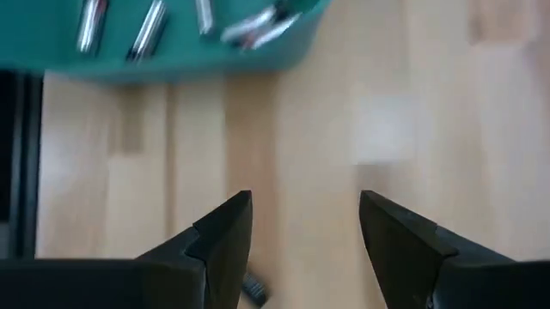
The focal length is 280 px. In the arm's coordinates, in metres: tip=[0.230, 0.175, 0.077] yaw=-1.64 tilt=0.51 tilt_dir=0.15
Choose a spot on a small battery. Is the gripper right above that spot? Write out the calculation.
Small battery: pixel (149, 34)
Where the gripper would land: (309, 199)
Offset right in the image ~ -0.110 m
Offset up in the image ~ 0.113 m
Image right, in the arm's axes = (cos(yaw), sin(yaw)) = (cos(-1.64), sin(-1.64)) = (-0.069, -0.998)
Image up, in the arm's axes = (-sin(yaw), cos(yaw)) = (0.998, -0.069)
Move = offset right * image right + offset up * image up = -0.110 * (-0.069, -0.998) + 0.113 * (0.998, -0.069) = (0.120, 0.102) m
Goal = tip + move = (0.230, 0.175) + (0.120, 0.102) = (0.350, 0.277) m
Distance to move = sqrt(0.120**2 + 0.102**2) = 0.157 m
Lined up (within 0.02 m)? 0.157 >= 0.02, so no
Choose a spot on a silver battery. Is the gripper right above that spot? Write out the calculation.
Silver battery: pixel (87, 29)
Where the gripper would land: (309, 199)
Offset right in the image ~ -0.158 m
Offset up in the image ~ 0.119 m
Image right, in the arm's axes = (cos(yaw), sin(yaw)) = (cos(-1.64), sin(-1.64)) = (-0.069, -0.998)
Image up, in the arm's axes = (-sin(yaw), cos(yaw)) = (0.998, -0.069)
Move = offset right * image right + offset up * image up = -0.158 * (-0.069, -0.998) + 0.119 * (0.998, -0.069) = (0.130, 0.149) m
Goal = tip + move = (0.230, 0.175) + (0.130, 0.149) = (0.360, 0.324) m
Distance to move = sqrt(0.130**2 + 0.149**2) = 0.198 m
Lined up (within 0.02 m)? 0.198 >= 0.02, so no
